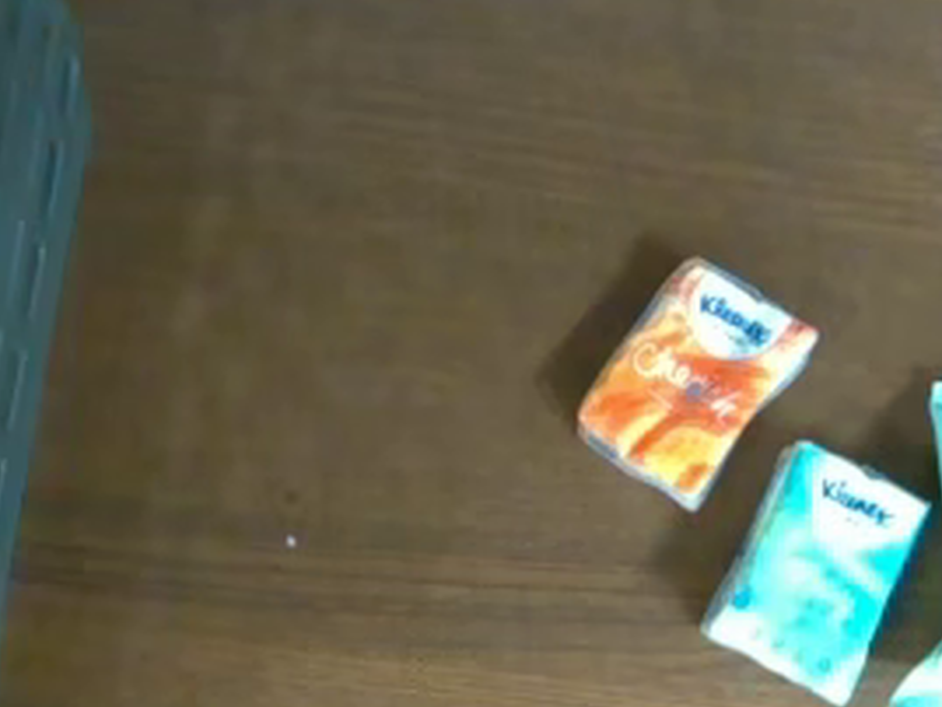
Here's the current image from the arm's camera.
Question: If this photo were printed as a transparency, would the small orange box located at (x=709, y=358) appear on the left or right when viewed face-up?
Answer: Right

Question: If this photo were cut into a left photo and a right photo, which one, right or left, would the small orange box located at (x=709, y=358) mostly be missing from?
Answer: Left

